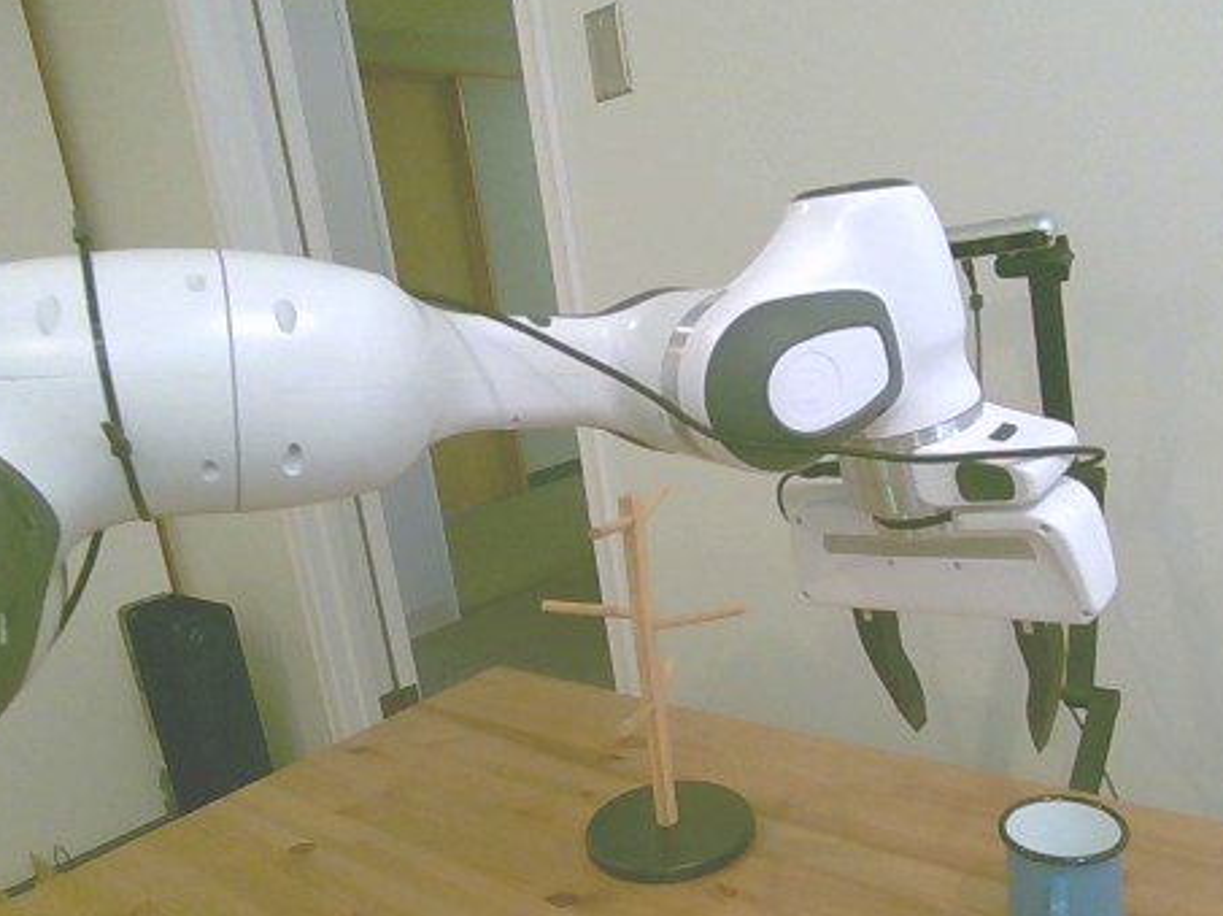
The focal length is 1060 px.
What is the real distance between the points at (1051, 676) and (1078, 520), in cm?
11.5
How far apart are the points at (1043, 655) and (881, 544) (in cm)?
11.2
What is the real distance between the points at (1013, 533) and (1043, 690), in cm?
10.4
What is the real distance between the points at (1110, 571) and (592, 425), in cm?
29.5
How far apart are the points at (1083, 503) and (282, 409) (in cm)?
39.9
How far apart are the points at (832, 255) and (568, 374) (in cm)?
15.7
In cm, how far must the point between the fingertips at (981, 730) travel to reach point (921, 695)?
4.4
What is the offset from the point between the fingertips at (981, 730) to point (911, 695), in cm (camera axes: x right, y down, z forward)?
-4.1, -2.0, 1.4
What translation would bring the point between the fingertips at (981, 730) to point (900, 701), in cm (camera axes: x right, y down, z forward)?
-4.7, -1.6, 1.8
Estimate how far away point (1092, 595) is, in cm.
56.1
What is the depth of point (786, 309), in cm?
50.6
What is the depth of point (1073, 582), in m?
0.565
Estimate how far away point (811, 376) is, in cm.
50.9
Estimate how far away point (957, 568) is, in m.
0.611
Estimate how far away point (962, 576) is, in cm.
61.1
